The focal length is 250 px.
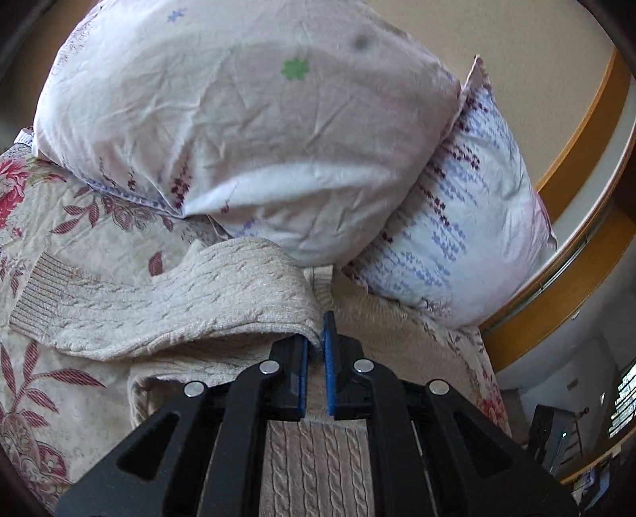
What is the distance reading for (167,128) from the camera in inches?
6.34

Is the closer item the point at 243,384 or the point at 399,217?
the point at 243,384

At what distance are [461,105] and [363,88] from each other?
17.6 cm

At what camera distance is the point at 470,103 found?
250 mm

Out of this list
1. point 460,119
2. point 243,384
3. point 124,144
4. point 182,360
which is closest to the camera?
point 243,384

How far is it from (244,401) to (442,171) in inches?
13.36

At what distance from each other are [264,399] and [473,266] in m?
0.381

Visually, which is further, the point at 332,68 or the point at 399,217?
the point at 399,217

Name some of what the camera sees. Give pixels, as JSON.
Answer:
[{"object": "floral bedspread", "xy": [60, 398]}]

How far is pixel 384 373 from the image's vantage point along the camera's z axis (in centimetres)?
7.2

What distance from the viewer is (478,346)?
56.5 centimetres

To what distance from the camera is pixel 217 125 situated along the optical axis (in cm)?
17.2

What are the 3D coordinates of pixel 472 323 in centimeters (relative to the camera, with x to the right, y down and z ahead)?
(34.7, 14.2, 45.3)

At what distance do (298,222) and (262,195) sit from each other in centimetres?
4.7

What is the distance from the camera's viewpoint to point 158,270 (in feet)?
0.630

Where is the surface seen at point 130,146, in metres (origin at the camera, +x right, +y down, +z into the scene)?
(-0.171, -0.104, 0.158)

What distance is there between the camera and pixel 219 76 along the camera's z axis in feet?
0.476

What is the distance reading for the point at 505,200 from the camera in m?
0.306
